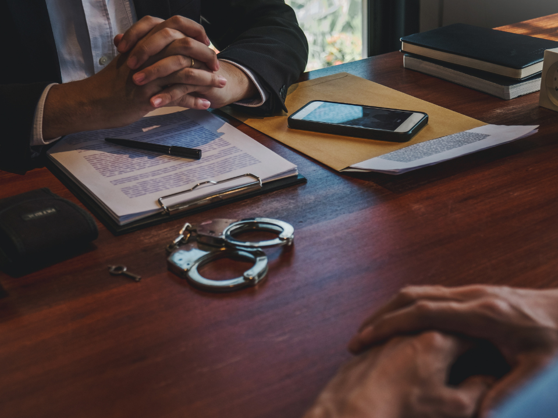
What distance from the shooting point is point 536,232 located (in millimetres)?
710

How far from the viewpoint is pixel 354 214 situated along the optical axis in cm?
78

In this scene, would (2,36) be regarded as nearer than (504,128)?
No

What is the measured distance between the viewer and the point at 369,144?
0.98m

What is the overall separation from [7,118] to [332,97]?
663 millimetres

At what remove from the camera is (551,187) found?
821mm

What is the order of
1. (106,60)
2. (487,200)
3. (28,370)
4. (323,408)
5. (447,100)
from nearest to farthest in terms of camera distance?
(323,408) → (28,370) → (487,200) → (447,100) → (106,60)

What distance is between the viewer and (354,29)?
338 centimetres

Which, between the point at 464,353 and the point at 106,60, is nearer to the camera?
the point at 464,353

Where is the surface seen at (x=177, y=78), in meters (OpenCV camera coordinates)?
(-0.20, -0.25, 1.04)

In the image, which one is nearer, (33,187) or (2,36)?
(33,187)

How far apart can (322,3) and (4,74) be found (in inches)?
87.9

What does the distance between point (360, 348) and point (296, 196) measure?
37cm

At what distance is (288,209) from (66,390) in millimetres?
409

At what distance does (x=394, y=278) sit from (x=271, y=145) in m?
0.46

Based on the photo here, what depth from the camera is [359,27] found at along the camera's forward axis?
11.1ft

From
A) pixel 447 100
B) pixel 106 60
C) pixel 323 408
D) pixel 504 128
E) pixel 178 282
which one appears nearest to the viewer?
pixel 323 408

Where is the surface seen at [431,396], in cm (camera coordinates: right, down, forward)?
(12, 15, 43)

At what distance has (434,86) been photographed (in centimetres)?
126

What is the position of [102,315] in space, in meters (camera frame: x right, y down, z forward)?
(-0.20, 0.12, 0.61)

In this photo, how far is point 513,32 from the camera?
1625 millimetres

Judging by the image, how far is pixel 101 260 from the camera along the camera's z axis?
0.71 metres

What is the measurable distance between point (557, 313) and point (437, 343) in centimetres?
12
